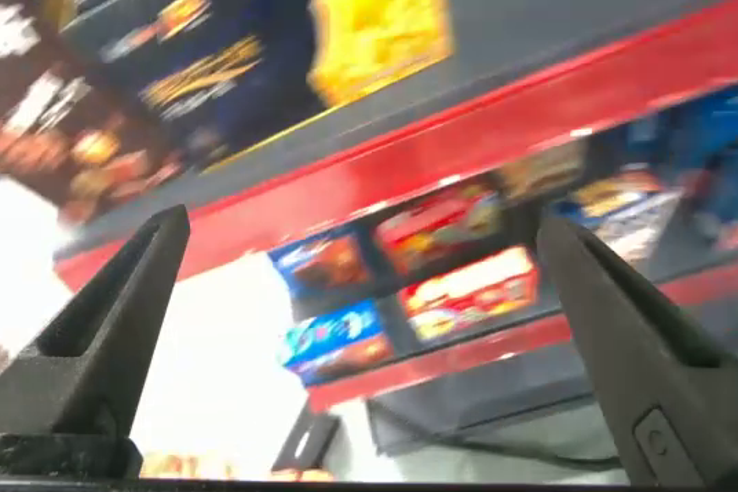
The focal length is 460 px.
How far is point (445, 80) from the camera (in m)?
0.241
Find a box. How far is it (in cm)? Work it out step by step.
Location: (485, 288)
Endpoints: (410, 317), (536, 269)
Size in pixels = sqrt((536 - 410)^2 + (317 - 269)^2) = 135 px
Actual size: about 14.4 cm
Distance = focal length * actual size / size in pixels = 460 * 14.4 / 135 = 49.1 cm
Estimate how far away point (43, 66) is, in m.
0.207
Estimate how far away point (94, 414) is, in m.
0.078
